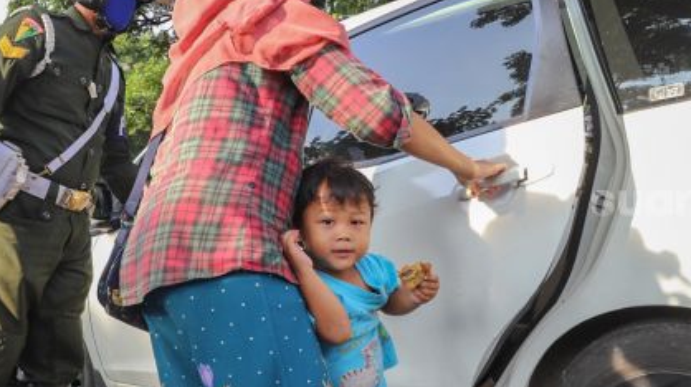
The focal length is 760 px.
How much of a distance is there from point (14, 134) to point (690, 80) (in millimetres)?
1838

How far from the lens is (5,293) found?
219 cm

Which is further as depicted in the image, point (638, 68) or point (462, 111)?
point (462, 111)

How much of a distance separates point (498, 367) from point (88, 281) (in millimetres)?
1375

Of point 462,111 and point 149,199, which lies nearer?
point 149,199

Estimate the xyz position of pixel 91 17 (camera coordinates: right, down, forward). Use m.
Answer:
(-0.81, -0.56, 2.40)

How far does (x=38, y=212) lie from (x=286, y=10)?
129cm

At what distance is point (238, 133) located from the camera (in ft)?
4.41

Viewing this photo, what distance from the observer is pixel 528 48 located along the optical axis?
79.6 inches

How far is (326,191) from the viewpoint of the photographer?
1478mm

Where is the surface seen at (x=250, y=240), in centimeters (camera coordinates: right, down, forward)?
(-16, 8, 130)

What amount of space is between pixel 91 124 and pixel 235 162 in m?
1.27

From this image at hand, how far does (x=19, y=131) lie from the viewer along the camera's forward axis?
7.45ft

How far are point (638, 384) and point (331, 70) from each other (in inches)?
38.0

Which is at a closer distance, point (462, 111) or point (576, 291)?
point (576, 291)

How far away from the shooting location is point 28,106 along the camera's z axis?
2275 mm

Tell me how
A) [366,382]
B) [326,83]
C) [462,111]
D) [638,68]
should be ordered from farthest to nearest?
[462,111] → [638,68] → [366,382] → [326,83]

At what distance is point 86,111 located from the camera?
7.91 feet

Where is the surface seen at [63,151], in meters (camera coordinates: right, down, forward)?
(-0.87, -0.13, 2.33)

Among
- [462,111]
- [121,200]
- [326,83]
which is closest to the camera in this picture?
[326,83]

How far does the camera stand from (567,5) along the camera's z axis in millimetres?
1974

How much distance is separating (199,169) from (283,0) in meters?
0.33

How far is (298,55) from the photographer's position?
4.22 feet
